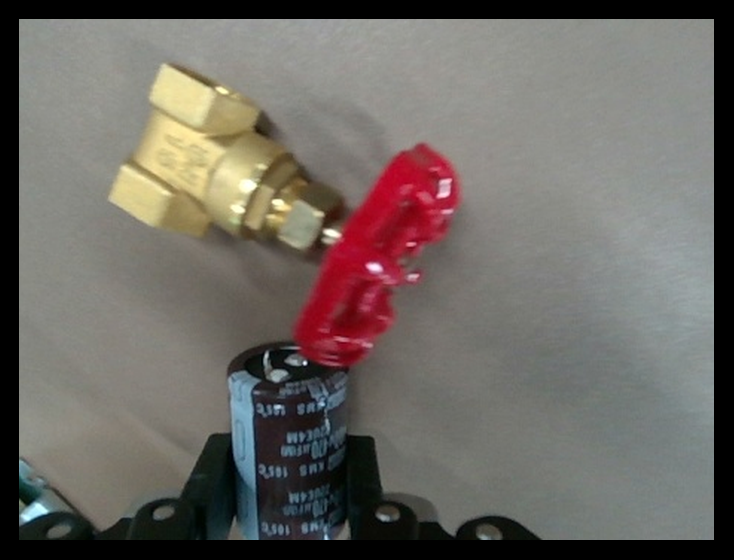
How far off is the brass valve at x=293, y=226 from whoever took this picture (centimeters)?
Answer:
12.5 centimeters
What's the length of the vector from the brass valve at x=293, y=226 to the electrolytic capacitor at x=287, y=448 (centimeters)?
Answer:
5.3 centimeters
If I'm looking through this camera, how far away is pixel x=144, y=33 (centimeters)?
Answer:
13.7 centimeters
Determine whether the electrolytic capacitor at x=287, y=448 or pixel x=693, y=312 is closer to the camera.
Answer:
The electrolytic capacitor at x=287, y=448
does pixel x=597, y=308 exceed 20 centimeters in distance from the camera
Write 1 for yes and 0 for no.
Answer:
0
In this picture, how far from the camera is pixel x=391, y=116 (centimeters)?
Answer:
14.3 centimeters
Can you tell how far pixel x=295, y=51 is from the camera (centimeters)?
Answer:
13.8 centimeters
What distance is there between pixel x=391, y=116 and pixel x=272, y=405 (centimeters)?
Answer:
7.5 centimeters
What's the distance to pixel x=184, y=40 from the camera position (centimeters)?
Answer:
13.8 centimeters
